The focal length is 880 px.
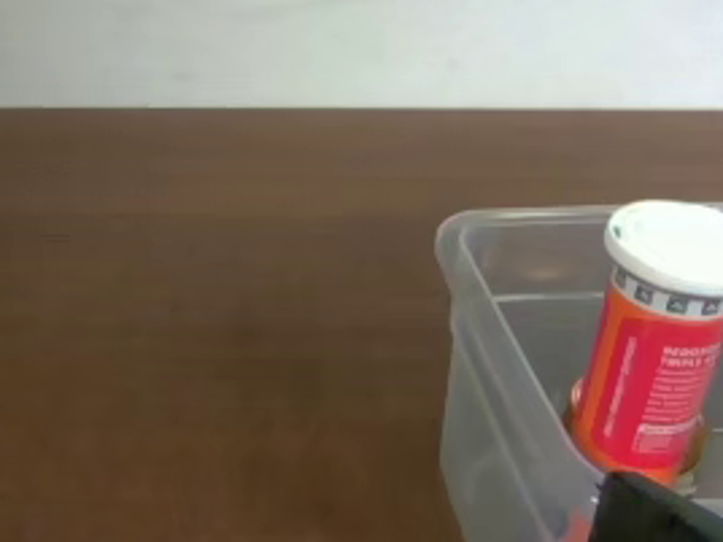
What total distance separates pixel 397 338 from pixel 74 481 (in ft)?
0.530

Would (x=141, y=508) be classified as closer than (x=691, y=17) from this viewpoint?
Yes

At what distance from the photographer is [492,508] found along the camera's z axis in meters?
0.306

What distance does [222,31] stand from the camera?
1.938ft

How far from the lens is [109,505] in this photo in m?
0.315

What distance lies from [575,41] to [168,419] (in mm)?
412

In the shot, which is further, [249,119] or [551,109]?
[551,109]

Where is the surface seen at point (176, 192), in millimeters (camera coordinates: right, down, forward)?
(-110, -47, 513)

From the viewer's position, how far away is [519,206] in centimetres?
53.0

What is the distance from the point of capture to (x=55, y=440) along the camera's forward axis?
0.338m

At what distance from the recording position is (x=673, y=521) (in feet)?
0.295

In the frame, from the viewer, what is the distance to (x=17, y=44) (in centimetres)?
57.7

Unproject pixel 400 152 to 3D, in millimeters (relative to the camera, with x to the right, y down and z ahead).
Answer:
(23, -77, 579)

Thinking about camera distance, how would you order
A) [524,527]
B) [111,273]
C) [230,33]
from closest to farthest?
[524,527] < [111,273] < [230,33]

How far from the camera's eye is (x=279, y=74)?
0.614m

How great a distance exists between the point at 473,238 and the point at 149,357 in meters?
0.161

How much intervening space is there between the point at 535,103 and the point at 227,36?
22.2 cm

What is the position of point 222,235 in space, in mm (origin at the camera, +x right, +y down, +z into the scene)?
(-77, -19, 476)

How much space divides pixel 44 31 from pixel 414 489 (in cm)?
41.4

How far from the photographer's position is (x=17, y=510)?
0.307m

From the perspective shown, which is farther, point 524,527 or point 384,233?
point 384,233

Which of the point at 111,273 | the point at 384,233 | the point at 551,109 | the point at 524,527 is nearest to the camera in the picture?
the point at 524,527

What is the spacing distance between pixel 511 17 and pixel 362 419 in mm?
350
